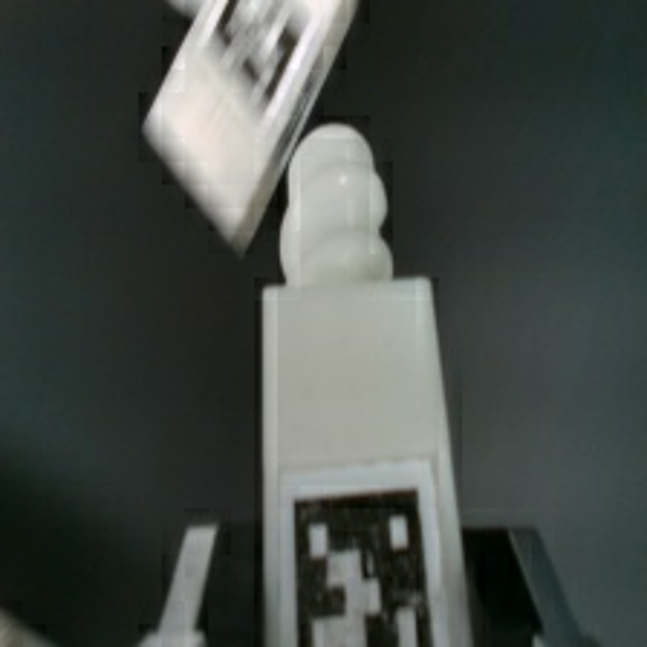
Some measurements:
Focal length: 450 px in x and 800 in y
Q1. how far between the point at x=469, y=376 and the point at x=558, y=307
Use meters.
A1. 0.037 meters

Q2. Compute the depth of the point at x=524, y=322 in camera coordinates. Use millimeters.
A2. 170 millimeters

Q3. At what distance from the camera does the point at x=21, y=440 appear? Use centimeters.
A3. 15.4 centimeters

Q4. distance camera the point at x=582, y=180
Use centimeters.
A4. 17.4 centimeters

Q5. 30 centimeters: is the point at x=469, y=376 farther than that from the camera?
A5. no

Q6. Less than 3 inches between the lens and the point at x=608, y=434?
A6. no

